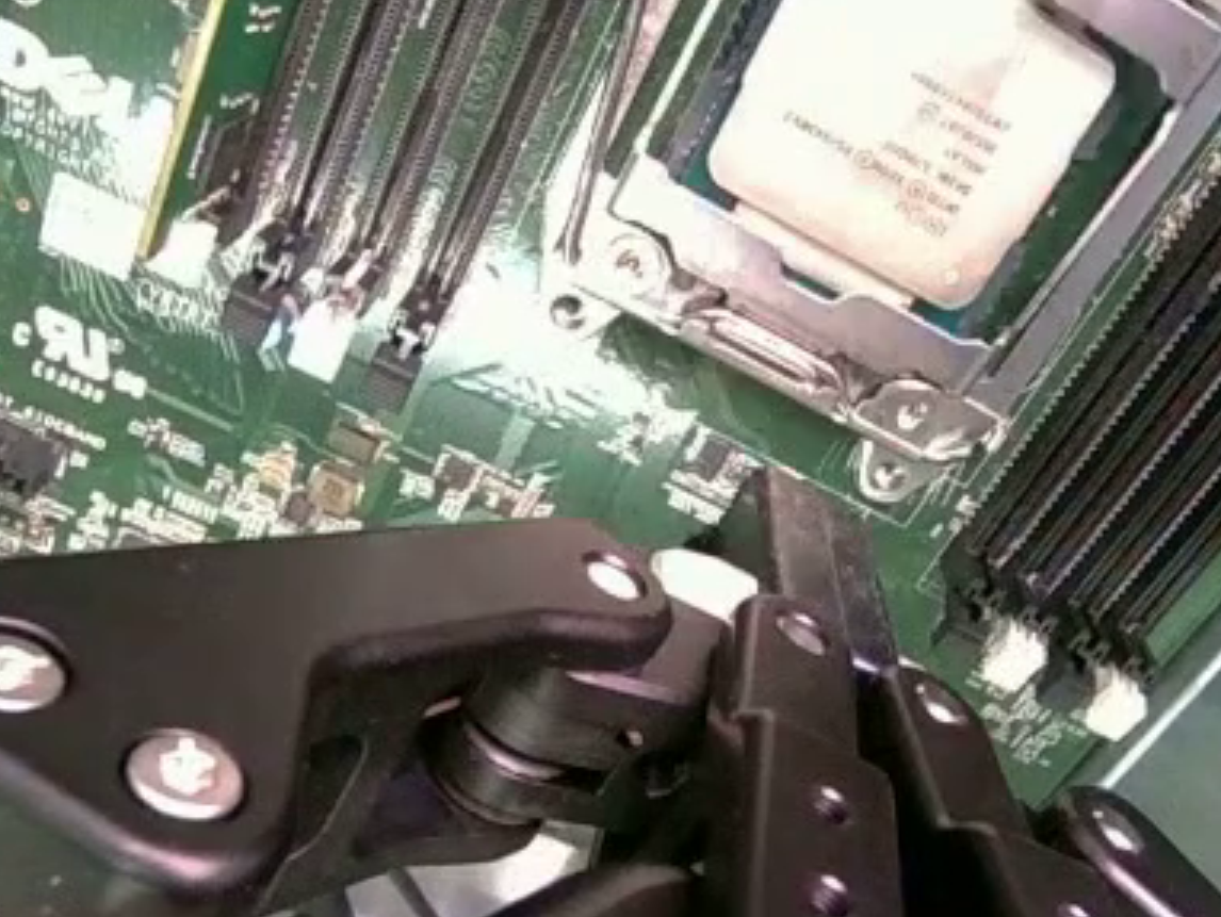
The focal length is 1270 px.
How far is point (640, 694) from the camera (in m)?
0.116
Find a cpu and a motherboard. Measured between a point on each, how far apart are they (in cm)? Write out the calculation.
Cpu: at (918, 107), depth ≈ 16.6 cm
Motherboard: at (59, 231), depth ≈ 18.5 cm
Gap across the image ≈ 12.3 cm
Depth gap = 18.5 − 16.6 = 1.9 cm
Total distance = √(gap across the image² + depth gap²) = √(12.3² + 1.9²) = 12.4 cm
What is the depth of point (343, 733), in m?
0.097
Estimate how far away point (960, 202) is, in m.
0.173
